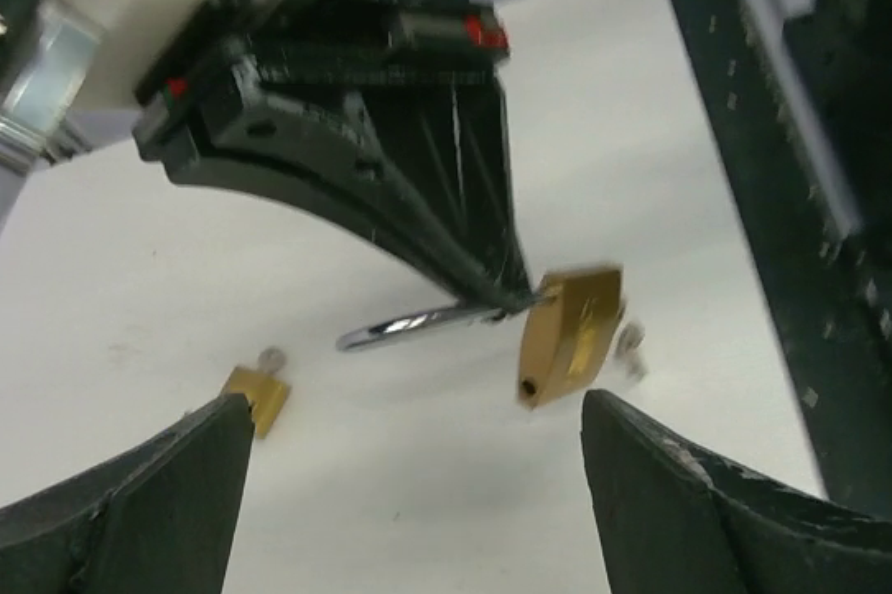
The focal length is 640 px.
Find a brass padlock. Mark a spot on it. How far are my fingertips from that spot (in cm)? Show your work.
Where the fingertips would meet: pixel (414, 402), depth ≈ 14.9 cm
Brass padlock: pixel (573, 321), depth ≈ 25.1 cm
Forward = object depth − fingertip depth = 25.1 − 14.9 = 10.2 cm
Right of the fingertips ≈ 6.0 cm
Down from the fingertips ≈ -1.8 cm
Distance = √(forward² + right² + down²) = √(10.2² + 6.0² + (-1.8)²) = 12.0 cm
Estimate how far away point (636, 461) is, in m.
0.108
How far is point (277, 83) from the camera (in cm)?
15.3
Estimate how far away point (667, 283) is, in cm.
36.6
